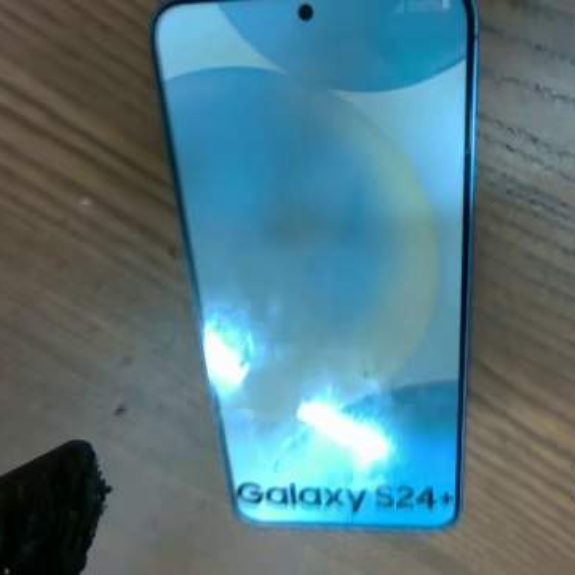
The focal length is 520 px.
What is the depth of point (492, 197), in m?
0.136
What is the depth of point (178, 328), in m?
0.158
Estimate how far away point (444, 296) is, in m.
0.138
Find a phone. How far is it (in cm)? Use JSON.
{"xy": [318, 88], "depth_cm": 12.1}
